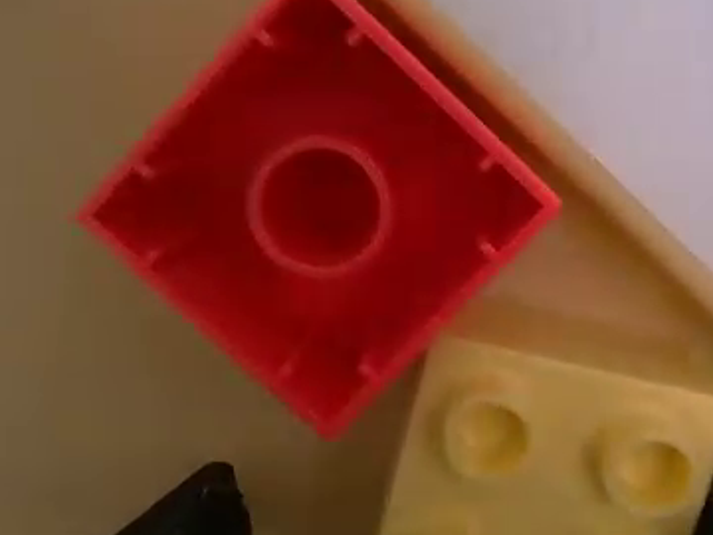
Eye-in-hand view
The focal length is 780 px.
If this photo is mirrored horizontally, which side of the red block @ [319, 205] will the yellow block @ [547, 518] be on, right or left? left
If this image were projected onto a thin screen and watched from in front of the screen, would the yellow block @ [547, 518] appear to the left or right of the red block @ [319, 205]? right
